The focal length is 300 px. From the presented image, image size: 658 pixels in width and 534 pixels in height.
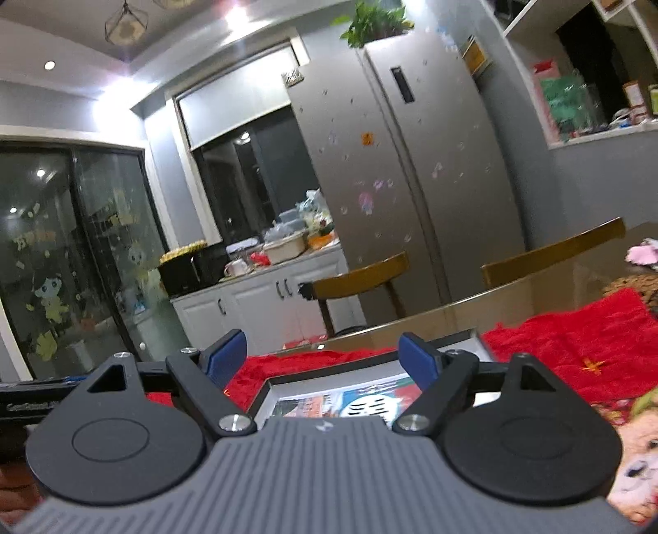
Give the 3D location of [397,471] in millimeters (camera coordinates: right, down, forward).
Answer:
(12, 36, 42)

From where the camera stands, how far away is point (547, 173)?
1.041 metres

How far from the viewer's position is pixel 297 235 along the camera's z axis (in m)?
2.028

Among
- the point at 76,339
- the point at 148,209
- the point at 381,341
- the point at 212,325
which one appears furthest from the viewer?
the point at 148,209

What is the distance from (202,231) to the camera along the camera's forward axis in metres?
2.390

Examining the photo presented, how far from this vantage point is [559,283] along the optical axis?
484 mm

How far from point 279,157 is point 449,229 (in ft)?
4.737

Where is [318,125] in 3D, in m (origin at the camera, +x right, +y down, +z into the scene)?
(-0.037, -0.658, 1.386)

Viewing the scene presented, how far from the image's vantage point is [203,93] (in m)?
2.190

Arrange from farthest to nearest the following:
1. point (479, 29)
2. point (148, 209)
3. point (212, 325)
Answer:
point (148, 209) → point (212, 325) → point (479, 29)

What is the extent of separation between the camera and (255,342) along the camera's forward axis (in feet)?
6.787

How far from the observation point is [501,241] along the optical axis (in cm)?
136.6

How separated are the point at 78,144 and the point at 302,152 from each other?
1700 millimetres

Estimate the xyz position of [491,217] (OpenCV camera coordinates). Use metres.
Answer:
(0.823, -0.217, 1.354)

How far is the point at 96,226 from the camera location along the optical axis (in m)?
1.671

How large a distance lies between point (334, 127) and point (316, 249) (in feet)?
2.773

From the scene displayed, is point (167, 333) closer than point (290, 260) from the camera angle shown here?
No

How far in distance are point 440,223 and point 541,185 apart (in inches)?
21.41

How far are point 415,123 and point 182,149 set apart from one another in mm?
1907

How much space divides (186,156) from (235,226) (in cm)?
73.9

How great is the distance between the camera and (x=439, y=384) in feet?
0.236

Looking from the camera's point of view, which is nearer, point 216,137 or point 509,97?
point 509,97

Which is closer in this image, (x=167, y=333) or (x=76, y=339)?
(x=76, y=339)
